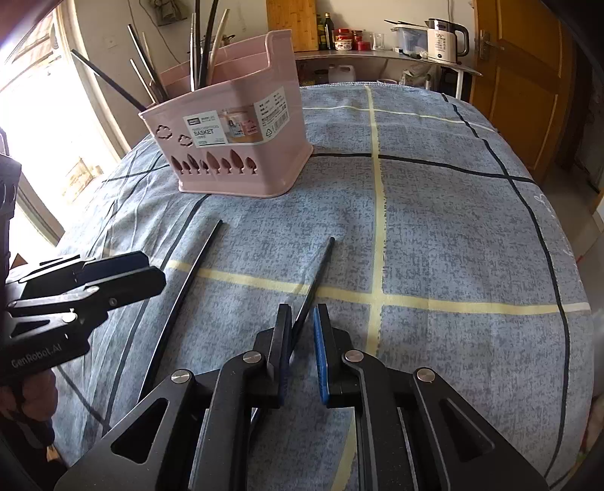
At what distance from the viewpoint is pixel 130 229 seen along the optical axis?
0.709 ft

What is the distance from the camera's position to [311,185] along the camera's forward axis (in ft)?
0.657

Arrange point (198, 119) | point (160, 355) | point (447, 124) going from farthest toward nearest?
point (447, 124), point (198, 119), point (160, 355)

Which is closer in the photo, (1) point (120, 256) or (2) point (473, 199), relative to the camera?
(1) point (120, 256)

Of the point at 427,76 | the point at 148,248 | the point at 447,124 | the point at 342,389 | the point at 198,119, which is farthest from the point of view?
the point at 427,76

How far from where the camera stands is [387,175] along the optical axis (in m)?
0.193

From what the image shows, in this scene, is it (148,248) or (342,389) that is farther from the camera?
(148,248)

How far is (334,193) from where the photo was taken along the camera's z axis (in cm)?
18.7

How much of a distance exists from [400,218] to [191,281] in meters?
0.162

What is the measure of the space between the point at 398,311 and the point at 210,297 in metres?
0.122

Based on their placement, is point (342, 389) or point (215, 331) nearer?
point (342, 389)

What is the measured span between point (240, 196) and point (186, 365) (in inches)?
6.06

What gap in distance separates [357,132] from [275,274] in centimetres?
20.6

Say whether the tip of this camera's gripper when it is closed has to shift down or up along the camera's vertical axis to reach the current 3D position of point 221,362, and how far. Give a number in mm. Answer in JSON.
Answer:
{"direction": "down", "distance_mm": 28}

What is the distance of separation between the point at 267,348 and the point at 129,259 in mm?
124

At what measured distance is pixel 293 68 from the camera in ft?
0.524

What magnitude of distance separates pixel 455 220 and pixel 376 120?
196 millimetres

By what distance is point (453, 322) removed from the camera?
4.36 inches

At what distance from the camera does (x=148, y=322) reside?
14.5 centimetres

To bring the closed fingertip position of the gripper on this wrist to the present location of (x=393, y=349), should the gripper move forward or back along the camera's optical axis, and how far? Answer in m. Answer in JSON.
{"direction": "back", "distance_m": 0.018}

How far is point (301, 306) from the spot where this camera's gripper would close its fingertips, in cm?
0.9

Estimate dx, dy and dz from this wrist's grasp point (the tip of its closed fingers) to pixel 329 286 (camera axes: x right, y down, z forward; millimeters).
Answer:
(16, -17, 11)

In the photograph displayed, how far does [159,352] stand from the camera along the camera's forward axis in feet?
0.424

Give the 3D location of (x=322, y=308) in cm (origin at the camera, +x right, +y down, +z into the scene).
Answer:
(1.1, 2.8, 11.6)

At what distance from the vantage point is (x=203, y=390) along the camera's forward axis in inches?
2.57

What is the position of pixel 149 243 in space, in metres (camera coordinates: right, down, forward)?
(-0.148, -0.010, 0.194)

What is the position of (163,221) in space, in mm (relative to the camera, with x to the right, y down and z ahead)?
(-142, -33, 209)
